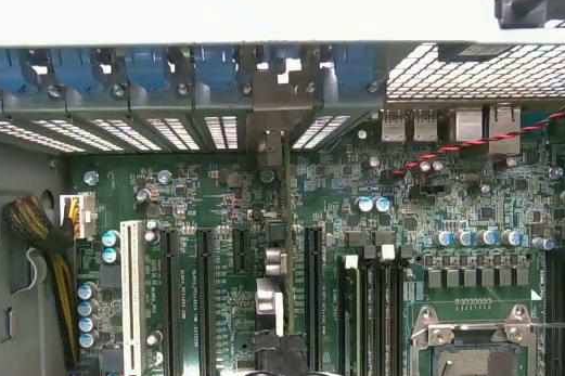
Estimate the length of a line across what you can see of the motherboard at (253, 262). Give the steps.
Real span ≈ 27.7 cm
Edges: (77, 252), (551, 279)
Span in the image = √((551 - 77)² + (279 - 252)²) = 475 px
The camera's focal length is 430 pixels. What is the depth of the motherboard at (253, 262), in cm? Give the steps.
Depth = focal length × real span / span in the image = 430 × 27.7 / 475 = 25.1 cm
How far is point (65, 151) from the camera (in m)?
0.221
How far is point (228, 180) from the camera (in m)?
0.244
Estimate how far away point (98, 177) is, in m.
0.242
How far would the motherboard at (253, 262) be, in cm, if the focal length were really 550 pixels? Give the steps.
Depth = focal length × real span / span in the image = 550 × 27.7 / 475 = 32.1 cm
